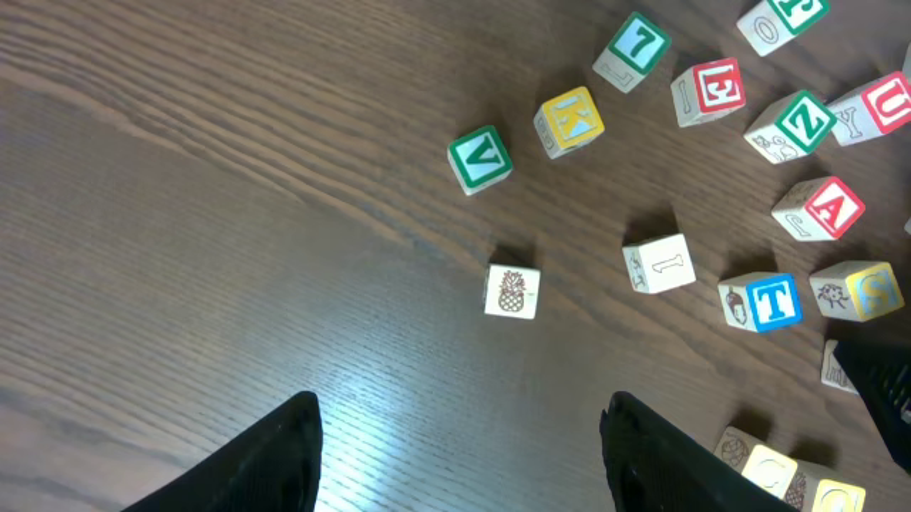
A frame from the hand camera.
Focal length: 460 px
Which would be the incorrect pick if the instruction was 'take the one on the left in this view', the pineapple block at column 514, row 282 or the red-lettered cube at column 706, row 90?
The red-lettered cube
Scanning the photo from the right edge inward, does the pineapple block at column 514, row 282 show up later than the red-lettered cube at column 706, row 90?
Yes
